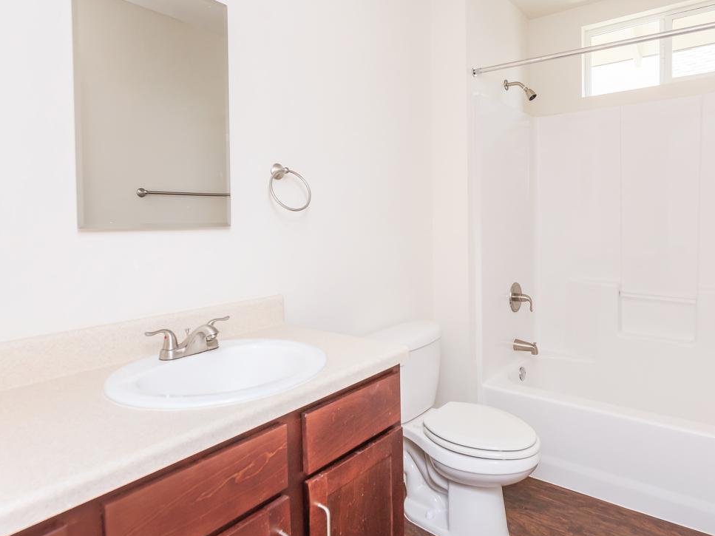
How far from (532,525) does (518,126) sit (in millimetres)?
2004

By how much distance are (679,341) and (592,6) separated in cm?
198

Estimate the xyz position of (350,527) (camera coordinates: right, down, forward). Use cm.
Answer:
(-2, 59, 112)

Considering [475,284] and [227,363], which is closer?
[227,363]

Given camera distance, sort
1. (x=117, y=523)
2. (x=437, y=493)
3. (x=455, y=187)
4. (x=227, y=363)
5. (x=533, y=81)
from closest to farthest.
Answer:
1. (x=117, y=523)
2. (x=227, y=363)
3. (x=437, y=493)
4. (x=455, y=187)
5. (x=533, y=81)

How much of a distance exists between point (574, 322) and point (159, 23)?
2558 mm

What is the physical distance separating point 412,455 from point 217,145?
1.43 metres

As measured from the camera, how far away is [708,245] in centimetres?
241

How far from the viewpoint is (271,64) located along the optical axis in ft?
5.16

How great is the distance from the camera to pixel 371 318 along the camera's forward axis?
2.05 meters

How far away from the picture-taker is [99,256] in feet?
3.93

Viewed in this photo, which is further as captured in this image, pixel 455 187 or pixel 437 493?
pixel 455 187

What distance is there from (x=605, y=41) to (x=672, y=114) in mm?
725

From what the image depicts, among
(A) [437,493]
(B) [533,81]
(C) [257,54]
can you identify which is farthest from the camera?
(B) [533,81]

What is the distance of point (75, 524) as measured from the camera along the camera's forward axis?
676mm

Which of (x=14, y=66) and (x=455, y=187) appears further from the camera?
(x=455, y=187)

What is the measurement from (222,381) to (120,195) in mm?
529

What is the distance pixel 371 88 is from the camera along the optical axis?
200 centimetres

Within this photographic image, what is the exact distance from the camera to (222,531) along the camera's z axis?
33.7 inches

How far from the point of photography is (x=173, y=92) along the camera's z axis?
1.35 metres

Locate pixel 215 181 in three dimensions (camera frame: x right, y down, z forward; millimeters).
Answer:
(-412, -252, 1435)

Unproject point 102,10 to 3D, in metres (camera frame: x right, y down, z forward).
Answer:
(-0.61, -0.62, 1.19)

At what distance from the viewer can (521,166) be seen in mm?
2765
